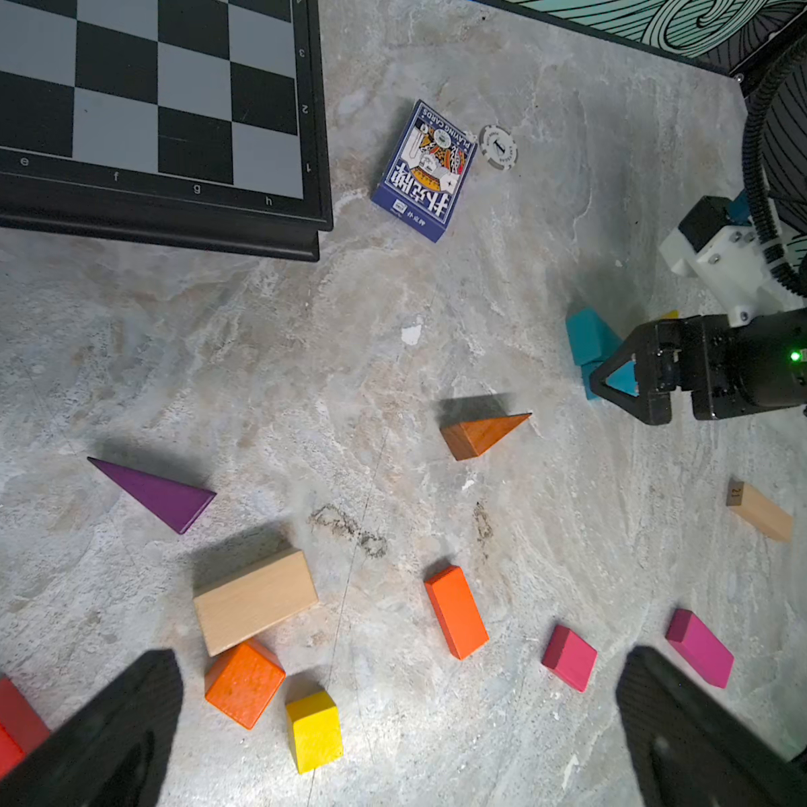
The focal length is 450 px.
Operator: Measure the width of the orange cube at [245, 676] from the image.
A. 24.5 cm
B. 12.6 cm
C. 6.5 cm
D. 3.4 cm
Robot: D
